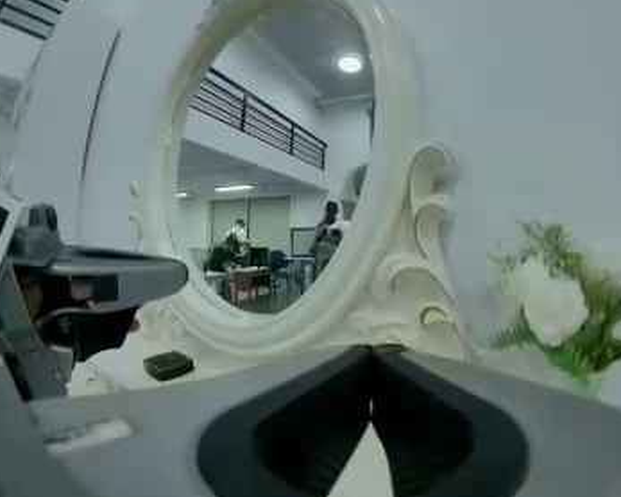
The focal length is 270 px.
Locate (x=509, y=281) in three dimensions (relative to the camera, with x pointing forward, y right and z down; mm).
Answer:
(184, 159, 32)

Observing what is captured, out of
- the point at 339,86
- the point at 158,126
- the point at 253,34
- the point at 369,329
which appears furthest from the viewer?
the point at 158,126

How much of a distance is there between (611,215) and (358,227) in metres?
0.288

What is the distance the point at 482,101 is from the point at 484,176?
9.2cm

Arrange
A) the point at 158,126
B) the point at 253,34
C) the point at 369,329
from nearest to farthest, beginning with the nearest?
the point at 369,329, the point at 253,34, the point at 158,126

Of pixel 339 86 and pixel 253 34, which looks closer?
pixel 339 86

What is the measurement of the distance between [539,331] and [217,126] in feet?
1.886

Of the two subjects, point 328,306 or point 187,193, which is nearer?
point 328,306

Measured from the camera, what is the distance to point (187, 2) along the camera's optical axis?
53.2cm

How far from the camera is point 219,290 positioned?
48.6 centimetres

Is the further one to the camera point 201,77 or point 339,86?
point 201,77

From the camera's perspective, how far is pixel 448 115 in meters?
0.256

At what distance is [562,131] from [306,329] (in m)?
0.383

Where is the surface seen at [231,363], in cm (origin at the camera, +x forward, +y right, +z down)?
(42.3, -12.6, 18.0)

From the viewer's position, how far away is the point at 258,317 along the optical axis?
395mm

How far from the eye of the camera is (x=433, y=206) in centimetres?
25.5

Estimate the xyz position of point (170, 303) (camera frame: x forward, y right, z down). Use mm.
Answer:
(474, -247, 98)

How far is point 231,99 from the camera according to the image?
48.5cm

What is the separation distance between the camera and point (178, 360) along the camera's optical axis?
0.443m

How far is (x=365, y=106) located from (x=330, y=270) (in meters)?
0.227

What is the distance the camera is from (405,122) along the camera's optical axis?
10.57 inches

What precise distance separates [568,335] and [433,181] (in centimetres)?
19.7

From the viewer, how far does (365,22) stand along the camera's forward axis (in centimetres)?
28.2
